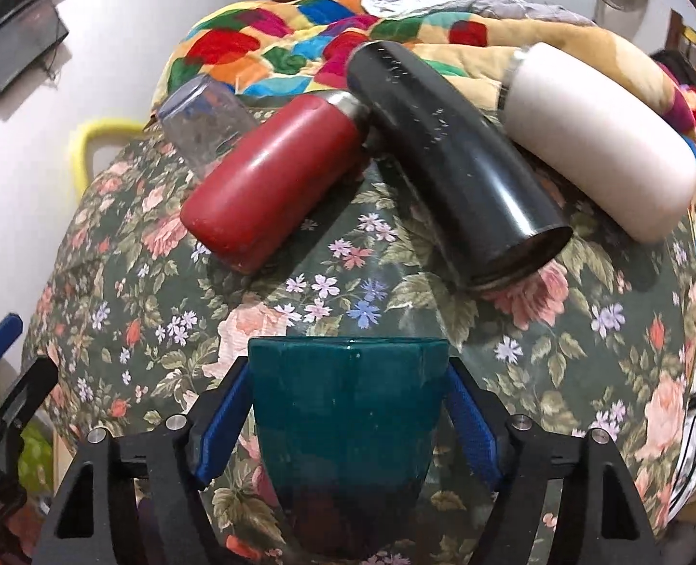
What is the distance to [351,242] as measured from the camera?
0.172 meters

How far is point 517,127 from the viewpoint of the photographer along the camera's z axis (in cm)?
14.8

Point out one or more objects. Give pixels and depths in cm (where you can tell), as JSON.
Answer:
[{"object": "white flask", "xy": [596, 137]}, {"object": "teal cup", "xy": [350, 431], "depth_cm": 8.7}, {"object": "black flask", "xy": [456, 161], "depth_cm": 11.5}, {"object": "red flask", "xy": [278, 176], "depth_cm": 14.2}]

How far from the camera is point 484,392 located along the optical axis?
8.4cm

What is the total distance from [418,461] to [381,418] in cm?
2.7

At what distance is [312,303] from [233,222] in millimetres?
61

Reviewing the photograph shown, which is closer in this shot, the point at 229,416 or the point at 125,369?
the point at 229,416

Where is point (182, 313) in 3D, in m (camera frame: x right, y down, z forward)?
(-0.112, 0.021, 0.180)

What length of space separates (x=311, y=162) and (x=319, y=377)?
11.2 centimetres

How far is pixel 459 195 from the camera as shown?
0.113 meters

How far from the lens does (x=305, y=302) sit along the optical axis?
6.46 inches

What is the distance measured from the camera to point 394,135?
0.481 ft

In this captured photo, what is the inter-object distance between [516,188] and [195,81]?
22.6 cm

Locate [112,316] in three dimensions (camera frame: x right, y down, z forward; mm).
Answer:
(-205, 28, 199)

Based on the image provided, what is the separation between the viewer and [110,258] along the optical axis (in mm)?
229

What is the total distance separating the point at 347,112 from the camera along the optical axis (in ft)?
0.498

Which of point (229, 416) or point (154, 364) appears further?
point (154, 364)

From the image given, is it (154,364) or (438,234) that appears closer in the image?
(438,234)
